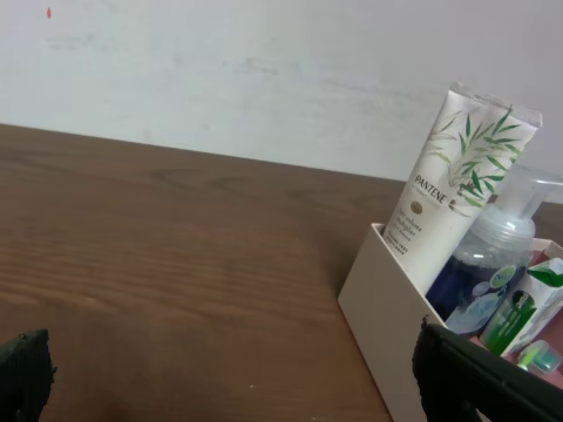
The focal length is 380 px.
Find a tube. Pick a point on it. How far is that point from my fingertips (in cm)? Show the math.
Where the fingertips would meet: pixel (222, 346), depth ≈ 9.5 cm
Tube: pixel (482, 129), depth ≈ 23.9 cm
Forward = object depth - fingertip depth = 23.9 - 9.5 = 14.4 cm
Right of the fingertips ≈ 16.3 cm
Down from the fingertips ≈ -8.6 cm
Distance = sqrt(forward^2 + right^2 + down^2) = sqrt(14.4^2 + 16.3^2 + (-8.6)^2) = 23.4 cm
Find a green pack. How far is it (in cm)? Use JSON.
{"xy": [534, 303], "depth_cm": 30.5}
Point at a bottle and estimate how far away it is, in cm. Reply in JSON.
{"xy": [493, 256], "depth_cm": 29.2}
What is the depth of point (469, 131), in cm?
24.6
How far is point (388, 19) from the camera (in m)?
0.52
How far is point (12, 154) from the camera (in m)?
0.50
